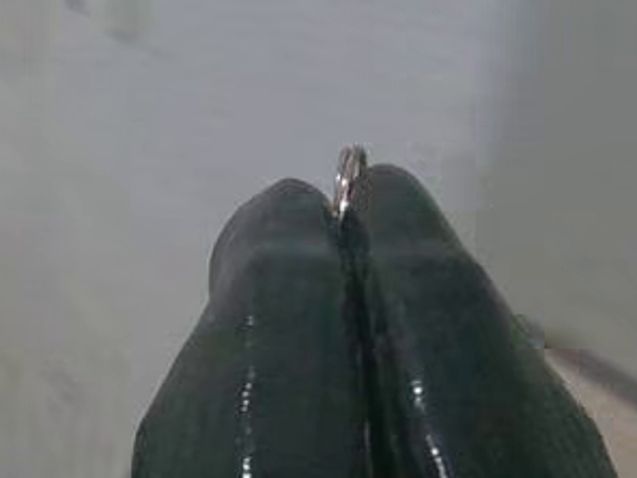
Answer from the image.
In camera coordinates, the spot at (x=332, y=270) has a depth of 7.5 cm.
The direct distance between the spot at (x=543, y=377) and the spot at (x=332, y=270) works out to 1.9 cm.
From the lens, the spot at (x=175, y=403) is about 6.5 cm away.
From the lens, the spot at (x=450, y=408) is about 6.3 cm away.
The distance between the lens and the spot at (x=543, y=377) is 6.8 cm.
Of the two, the spot at (x=102, y=347) and the spot at (x=564, y=52), the farther is the spot at (x=102, y=347).
The Euclidean distance from the spot at (x=102, y=347) to the spot at (x=564, y=52) measures 23.9 cm.
